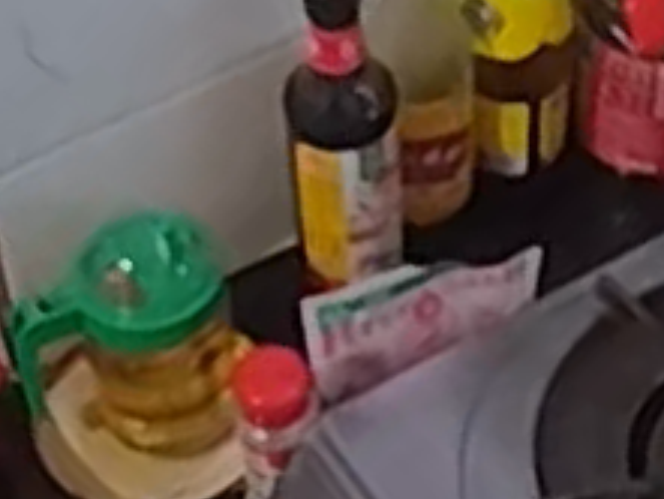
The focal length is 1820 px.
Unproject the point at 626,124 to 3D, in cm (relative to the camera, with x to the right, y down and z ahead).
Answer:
(18.1, -7.7, 113.3)

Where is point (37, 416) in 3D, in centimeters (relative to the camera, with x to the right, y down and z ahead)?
(-17.5, 9.9, 107.1)

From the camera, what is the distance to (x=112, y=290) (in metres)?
0.999

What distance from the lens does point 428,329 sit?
97.0cm

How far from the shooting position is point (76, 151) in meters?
1.030

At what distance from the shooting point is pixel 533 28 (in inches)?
42.19

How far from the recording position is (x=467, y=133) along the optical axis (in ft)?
3.604

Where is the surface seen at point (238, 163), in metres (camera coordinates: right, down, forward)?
(-0.055, -0.051, 1.080)

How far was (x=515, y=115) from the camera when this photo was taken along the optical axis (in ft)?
3.627

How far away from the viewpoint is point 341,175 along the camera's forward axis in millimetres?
1023

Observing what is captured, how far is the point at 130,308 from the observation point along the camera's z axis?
3.241 feet

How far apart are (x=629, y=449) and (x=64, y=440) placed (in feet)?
1.125

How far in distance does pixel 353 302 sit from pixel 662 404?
0.552 ft

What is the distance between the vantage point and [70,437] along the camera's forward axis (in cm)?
110.8
